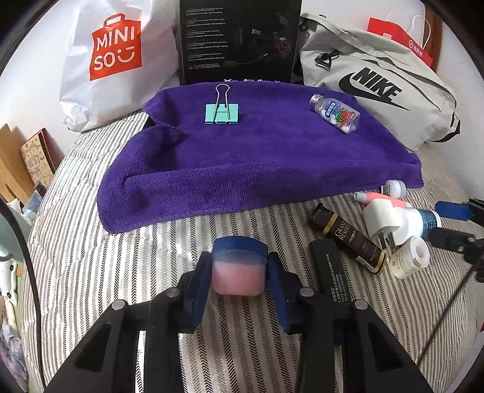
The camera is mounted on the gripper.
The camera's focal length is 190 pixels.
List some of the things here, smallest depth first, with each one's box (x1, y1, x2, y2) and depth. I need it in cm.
- dark brown cylindrical tube: [309, 203, 387, 274], 11.9 cm
- black rectangular box: [309, 239, 351, 304], 11.9 cm
- white power adapter: [363, 199, 401, 239], 12.1 cm
- pink tube: [353, 192, 412, 208], 15.0 cm
- purple towel: [97, 82, 423, 233], 18.7 cm
- teal binder clip: [205, 84, 238, 124], 21.0 cm
- clear plastic candy bottle: [310, 94, 360, 134], 21.0 cm

